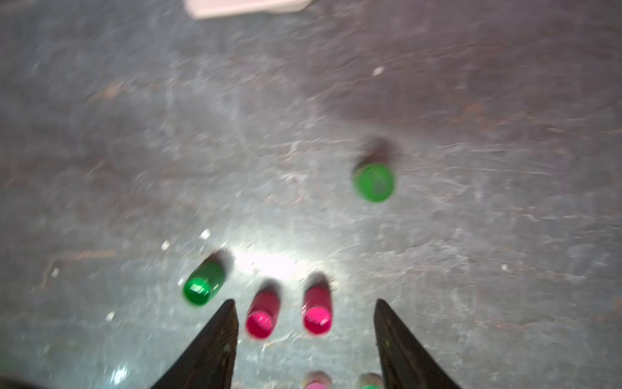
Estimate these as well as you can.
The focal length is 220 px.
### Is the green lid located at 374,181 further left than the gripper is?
No.

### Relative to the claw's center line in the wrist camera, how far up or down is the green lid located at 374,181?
Up: 9 mm.

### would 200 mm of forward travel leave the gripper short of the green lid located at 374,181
No.

